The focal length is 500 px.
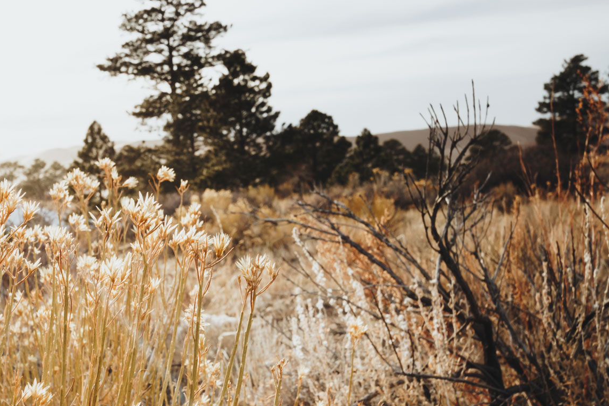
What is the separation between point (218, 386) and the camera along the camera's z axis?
100cm

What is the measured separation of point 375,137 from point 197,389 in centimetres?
2219

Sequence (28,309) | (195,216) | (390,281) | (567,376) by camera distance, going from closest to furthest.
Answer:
(195,216) < (28,309) < (567,376) < (390,281)

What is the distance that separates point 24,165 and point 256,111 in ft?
33.0

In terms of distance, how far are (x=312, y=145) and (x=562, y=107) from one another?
1244cm

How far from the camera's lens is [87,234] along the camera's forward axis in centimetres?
122

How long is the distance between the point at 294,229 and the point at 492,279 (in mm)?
782

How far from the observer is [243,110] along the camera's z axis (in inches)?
769

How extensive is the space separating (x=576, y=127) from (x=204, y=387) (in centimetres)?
2662

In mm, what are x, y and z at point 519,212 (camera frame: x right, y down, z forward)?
(1030, 52, 2577)

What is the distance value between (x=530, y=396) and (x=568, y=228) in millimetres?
1815

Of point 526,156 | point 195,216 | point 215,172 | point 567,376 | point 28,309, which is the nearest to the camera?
point 195,216

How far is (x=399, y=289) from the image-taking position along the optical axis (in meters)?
2.45

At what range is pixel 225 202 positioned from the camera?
9.63 metres

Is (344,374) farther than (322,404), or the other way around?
(344,374)

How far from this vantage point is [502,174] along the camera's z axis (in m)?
12.3

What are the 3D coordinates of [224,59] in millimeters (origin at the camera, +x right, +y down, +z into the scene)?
(-3216, -5672, 19718)

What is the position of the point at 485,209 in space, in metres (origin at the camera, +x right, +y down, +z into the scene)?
(0.85, 0.03, 2.50)

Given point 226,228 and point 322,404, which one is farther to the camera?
point 226,228

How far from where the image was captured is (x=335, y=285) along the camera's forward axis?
386 centimetres

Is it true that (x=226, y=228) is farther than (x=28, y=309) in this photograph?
Yes

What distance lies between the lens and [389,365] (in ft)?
5.80

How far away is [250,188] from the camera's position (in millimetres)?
16381
